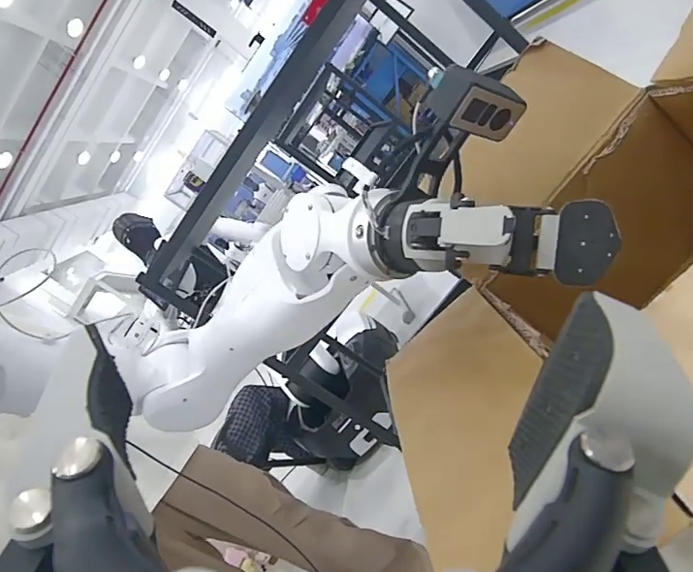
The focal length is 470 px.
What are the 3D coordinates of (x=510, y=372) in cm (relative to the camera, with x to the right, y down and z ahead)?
(11.5, 6.5, 33.1)

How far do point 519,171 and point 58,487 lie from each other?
18.62 inches

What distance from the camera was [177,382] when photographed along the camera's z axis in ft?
1.866

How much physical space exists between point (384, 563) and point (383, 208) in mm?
992

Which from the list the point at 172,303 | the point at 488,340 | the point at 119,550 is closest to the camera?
the point at 119,550

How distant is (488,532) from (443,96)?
11.05 inches

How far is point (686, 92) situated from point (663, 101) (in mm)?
35

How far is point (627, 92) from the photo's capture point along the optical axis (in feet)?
1.315

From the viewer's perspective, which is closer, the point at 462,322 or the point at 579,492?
the point at 579,492

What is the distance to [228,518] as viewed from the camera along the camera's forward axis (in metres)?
0.946

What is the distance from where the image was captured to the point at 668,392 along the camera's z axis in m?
0.075

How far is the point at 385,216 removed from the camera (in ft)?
1.205

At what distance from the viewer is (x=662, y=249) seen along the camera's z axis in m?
0.441

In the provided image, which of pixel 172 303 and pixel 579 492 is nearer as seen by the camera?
pixel 579 492

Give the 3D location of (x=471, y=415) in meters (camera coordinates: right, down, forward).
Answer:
(0.089, 0.096, 0.336)

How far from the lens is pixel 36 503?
7.5 cm

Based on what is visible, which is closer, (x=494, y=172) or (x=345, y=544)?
(x=494, y=172)

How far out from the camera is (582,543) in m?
0.063

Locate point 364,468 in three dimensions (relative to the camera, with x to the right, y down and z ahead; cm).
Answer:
(6.0, 67.9, 170.9)

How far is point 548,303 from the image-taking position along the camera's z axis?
45.6cm

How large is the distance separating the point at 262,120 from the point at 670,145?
660 millimetres

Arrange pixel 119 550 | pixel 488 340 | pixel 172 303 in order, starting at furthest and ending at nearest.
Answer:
pixel 172 303, pixel 488 340, pixel 119 550

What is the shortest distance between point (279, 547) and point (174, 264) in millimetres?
630
